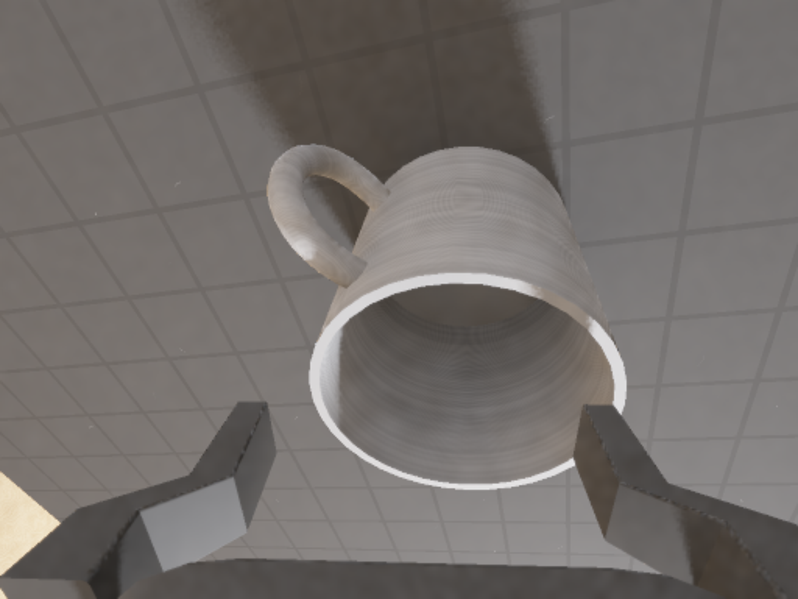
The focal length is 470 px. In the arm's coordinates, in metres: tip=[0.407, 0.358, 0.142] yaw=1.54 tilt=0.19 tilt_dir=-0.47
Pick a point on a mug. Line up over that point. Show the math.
Mug: at (452, 347)
Spot straight below the gripper: (441, 237)
Error right in the picture ≈ 0.008 m
Error up in the picture ≈ -0.049 m
Picture right, in the arm's axes = (cos(yaw), sin(yaw)) = (cos(1.54), sin(1.54)) = (0.031, 1.000)
Picture up, in the arm's axes = (-sin(yaw), cos(yaw)) = (-1.000, 0.031)
Move = error right × picture right + error up × picture up = 0.008 × (0.031, 1.000) + (-0.049) × (-1.000, 0.031) = (0.049, 0.006) m
Target = tip + move = (0.407, 0.358) + (0.049, 0.006) = (0.456, 0.364) m
Length of the move = √(0.049² + 0.006²) = 0.049 m
Already lined up (within 0.02 m)? 0.049 ≥ 0.02, so no
